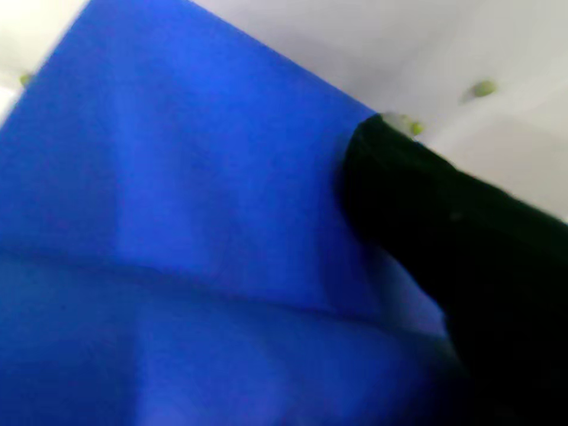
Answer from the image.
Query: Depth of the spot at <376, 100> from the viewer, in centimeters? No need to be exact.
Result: 11 centimeters
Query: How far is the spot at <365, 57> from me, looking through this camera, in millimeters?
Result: 95 millimeters
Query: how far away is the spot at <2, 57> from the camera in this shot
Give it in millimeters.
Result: 109 millimeters
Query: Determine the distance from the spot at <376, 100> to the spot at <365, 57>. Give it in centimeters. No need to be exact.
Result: 2 centimeters
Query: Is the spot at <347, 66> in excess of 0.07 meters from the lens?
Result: yes
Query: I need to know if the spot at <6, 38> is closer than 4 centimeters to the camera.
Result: no
